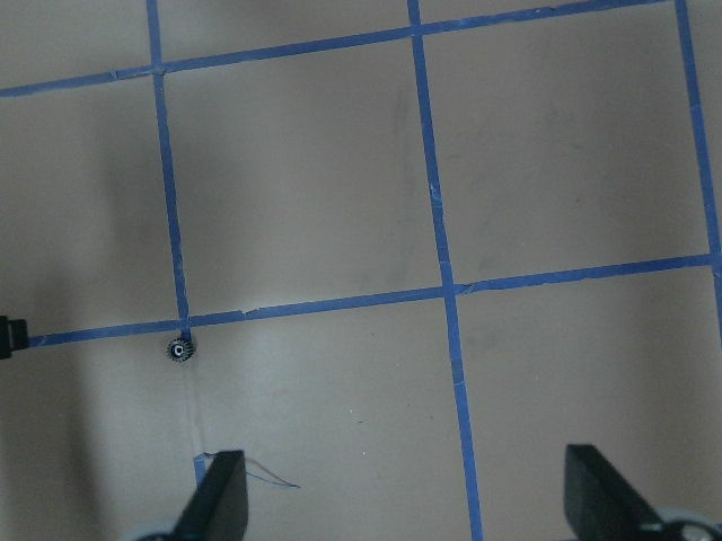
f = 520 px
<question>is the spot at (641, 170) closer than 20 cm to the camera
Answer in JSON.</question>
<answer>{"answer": false}</answer>
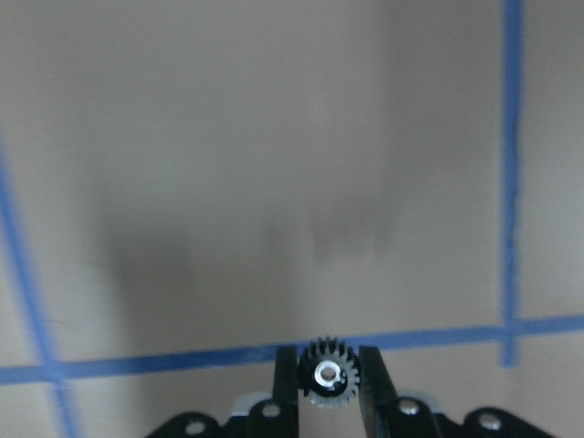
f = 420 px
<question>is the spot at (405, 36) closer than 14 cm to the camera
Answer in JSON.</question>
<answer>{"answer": false}</answer>
